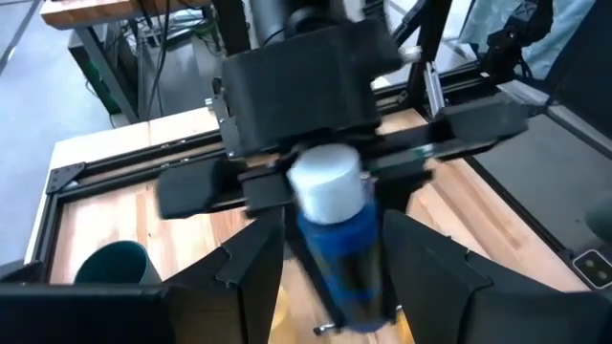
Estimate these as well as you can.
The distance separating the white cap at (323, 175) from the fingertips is 20 mm.
